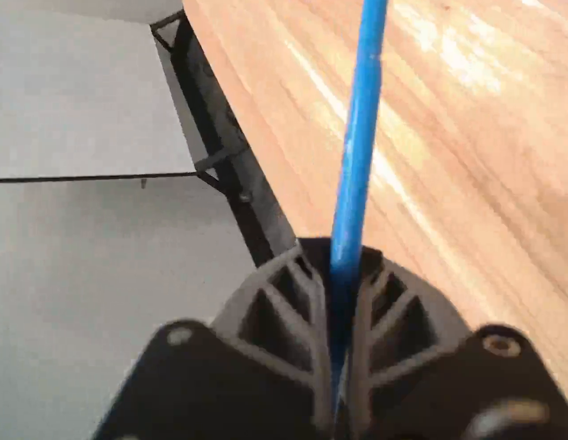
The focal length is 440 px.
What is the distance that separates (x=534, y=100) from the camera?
8.85 inches

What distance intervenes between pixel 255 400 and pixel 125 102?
6.961ft

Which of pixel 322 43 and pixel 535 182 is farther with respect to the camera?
pixel 322 43

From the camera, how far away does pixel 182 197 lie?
214.1cm

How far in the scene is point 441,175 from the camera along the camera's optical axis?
0.29m

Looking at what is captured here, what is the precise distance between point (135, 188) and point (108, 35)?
2.920 feet

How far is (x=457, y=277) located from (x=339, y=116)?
0.580 ft

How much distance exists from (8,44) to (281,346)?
2370 millimetres

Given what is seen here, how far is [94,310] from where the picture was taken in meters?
1.68

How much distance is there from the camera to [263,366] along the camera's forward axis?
0.255 ft

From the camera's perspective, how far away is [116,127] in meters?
1.87

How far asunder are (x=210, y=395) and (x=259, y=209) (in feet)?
7.11

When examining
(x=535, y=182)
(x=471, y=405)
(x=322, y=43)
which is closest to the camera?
(x=471, y=405)

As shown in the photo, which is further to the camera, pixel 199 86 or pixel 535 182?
pixel 199 86

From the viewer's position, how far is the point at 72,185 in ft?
6.39

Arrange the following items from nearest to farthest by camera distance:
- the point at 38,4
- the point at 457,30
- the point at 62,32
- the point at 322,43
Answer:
1. the point at 457,30
2. the point at 322,43
3. the point at 62,32
4. the point at 38,4

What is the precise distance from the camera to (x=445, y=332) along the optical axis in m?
0.08

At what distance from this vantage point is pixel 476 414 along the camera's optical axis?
0.07 meters

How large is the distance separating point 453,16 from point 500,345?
255 mm

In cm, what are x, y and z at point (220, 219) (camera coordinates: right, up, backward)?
(-30.7, -0.8, -215.2)

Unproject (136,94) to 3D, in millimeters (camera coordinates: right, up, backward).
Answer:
(-713, 574, -2042)

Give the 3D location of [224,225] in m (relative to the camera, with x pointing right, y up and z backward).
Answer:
(-0.288, -0.036, -2.142)
